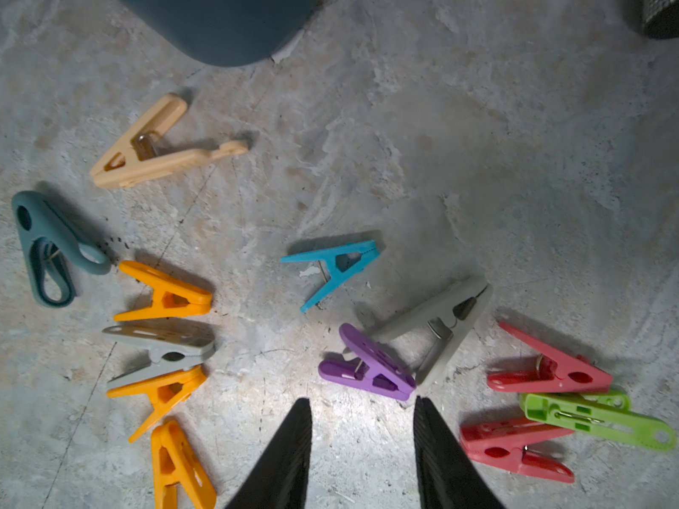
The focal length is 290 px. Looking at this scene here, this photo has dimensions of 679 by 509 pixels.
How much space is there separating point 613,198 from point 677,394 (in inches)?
3.98

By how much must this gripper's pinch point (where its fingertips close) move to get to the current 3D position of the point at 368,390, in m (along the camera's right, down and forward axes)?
(0.009, 0.014, 0.049)

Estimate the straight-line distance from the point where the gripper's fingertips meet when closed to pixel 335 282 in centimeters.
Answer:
6.0

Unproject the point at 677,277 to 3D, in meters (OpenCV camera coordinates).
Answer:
(0.173, 0.011, 0.138)

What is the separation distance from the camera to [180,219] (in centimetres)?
15.7

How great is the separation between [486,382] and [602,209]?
4.00 inches

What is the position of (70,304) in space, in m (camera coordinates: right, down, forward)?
(-0.145, 0.025, 0.163)

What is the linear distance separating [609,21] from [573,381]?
6.61 inches

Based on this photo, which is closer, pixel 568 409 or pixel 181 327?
pixel 568 409

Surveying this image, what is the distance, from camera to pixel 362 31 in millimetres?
145

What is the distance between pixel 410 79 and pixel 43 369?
0.245 meters

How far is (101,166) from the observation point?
0.478 feet

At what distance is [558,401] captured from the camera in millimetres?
131

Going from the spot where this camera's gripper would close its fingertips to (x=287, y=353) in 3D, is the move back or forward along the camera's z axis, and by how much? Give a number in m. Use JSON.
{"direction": "forward", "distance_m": 0.060}

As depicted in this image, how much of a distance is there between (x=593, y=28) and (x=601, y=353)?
0.155 m

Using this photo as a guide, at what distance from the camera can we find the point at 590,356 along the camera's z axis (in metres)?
0.143

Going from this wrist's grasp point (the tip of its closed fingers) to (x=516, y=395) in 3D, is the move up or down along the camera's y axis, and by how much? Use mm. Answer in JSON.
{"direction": "down", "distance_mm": 20}

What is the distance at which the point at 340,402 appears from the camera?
0.155 meters

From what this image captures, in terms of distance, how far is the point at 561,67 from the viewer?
13.8 cm

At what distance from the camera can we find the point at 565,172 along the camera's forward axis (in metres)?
0.140

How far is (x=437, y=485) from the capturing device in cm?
6.9

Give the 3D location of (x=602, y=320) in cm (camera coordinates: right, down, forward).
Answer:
(13.6, 3.2, 14.2)

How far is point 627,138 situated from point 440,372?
0.477 ft

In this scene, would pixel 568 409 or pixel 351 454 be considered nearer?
pixel 568 409
